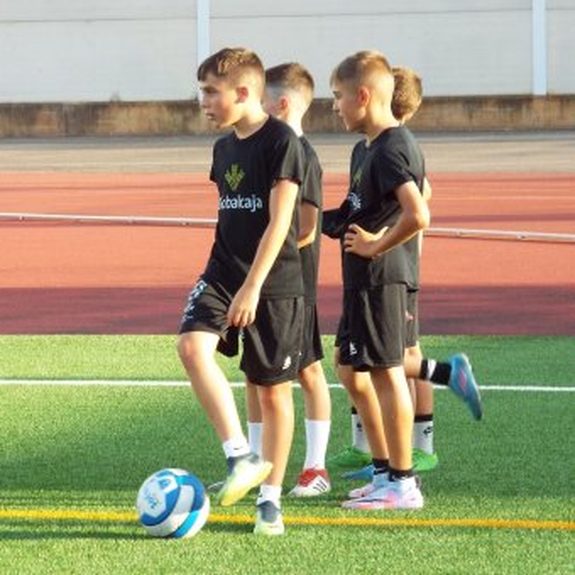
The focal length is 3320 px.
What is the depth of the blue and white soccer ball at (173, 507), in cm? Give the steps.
Endpoints: (136, 503), (210, 503)
Real size ≈ 24.4 cm
Size in pixels = 210 - 136 = 74 px
Depth = focal length * real size / size in pixels = 3320 * 24.4 / 74 = 1094.7 cm
